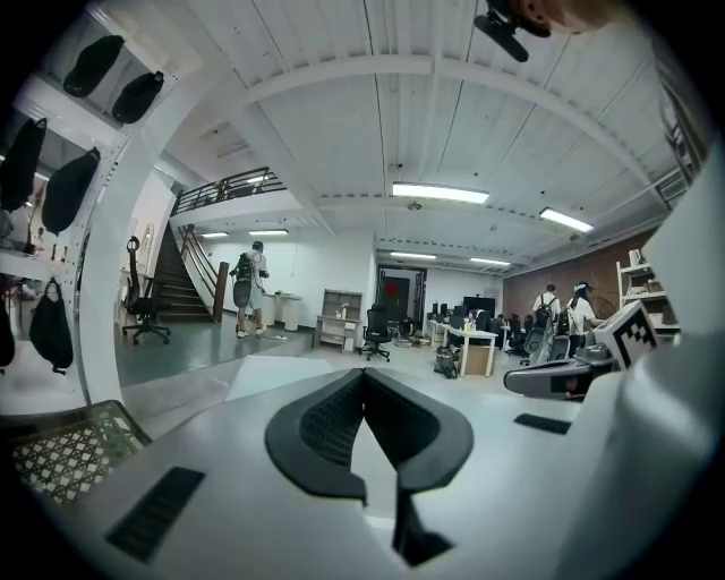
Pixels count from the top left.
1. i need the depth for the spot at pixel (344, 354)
It's about 11.1 feet away.
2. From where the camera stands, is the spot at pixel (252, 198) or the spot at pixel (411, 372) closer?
That's the spot at pixel (411, 372).
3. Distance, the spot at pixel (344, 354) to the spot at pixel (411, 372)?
That's roughly 4.6 feet.
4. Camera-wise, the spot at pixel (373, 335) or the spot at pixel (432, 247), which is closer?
The spot at pixel (373, 335), by the look of it.
